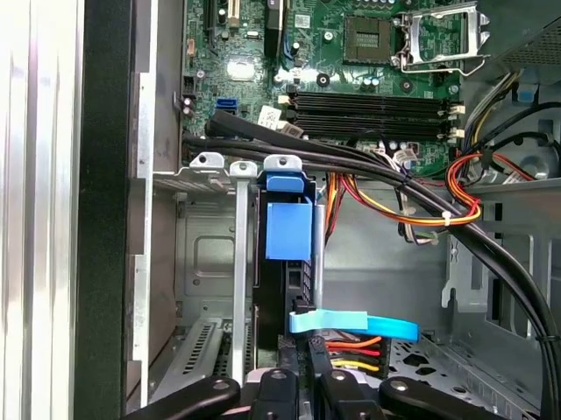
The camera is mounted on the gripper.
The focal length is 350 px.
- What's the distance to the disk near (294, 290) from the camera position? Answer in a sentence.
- From where the picture was taken, the disk near (294, 290) is about 16.2cm away.
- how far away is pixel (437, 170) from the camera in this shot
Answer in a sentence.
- In camera coordinates, pixel (437, 170) has a depth of 30.3cm.
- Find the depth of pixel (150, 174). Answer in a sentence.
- Along the camera's viewing axis, pixel (150, 174) is 14.5cm out.
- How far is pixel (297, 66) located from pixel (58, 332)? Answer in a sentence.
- Taking depth into account, pixel (297, 66) and pixel (58, 332) are 31.6cm apart.
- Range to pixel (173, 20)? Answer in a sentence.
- In camera coordinates, pixel (173, 20) has a depth of 25.6cm.
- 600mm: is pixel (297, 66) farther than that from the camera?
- Nope.
